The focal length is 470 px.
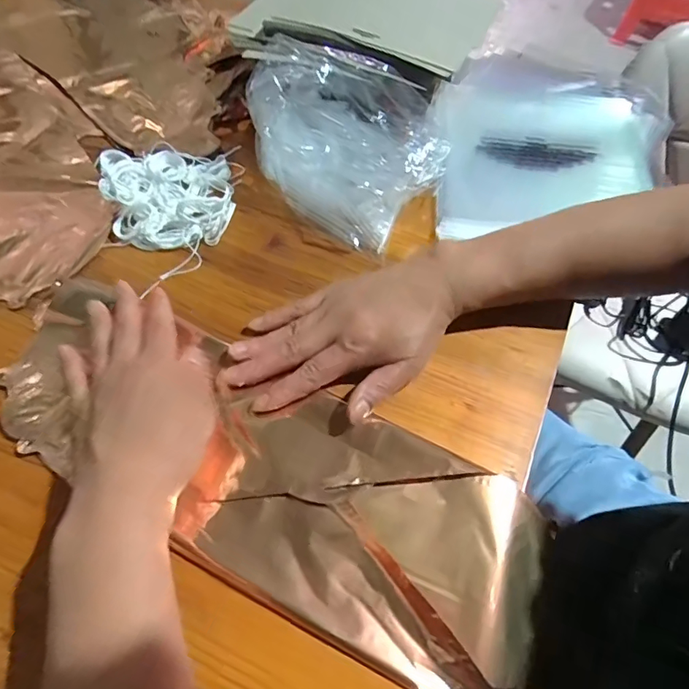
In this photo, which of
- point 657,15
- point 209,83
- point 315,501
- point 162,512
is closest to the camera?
point 162,512

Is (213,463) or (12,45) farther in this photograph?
(12,45)

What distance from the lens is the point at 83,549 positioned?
21.2 cm

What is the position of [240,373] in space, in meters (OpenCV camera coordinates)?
(-0.074, 0.020, 0.332)

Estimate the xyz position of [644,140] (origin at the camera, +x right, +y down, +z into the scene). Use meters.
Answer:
(0.317, -0.216, 0.494)

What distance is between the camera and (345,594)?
26.7 cm

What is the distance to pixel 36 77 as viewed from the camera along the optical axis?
51.2cm

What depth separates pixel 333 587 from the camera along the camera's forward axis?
0.268 metres

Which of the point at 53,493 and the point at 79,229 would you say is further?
the point at 79,229

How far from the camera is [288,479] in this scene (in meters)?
0.300

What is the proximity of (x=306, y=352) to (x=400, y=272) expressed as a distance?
0.092m

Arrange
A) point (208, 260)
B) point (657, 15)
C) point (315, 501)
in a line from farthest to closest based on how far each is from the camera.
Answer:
point (657, 15)
point (208, 260)
point (315, 501)

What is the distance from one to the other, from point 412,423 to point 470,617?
0.120m

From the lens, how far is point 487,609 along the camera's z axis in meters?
0.267

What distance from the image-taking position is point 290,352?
0.331 m

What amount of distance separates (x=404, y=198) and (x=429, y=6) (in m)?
0.354

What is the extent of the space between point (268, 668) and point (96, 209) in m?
0.380

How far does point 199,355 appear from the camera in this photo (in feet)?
1.076

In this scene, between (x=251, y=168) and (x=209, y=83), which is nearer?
(x=251, y=168)

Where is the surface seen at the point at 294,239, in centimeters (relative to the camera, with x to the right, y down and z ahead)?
(-4.4, -9.3, 41.5)

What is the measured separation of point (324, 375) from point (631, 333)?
23.35 inches

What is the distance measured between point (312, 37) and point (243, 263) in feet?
0.778

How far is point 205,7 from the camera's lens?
2.023 ft
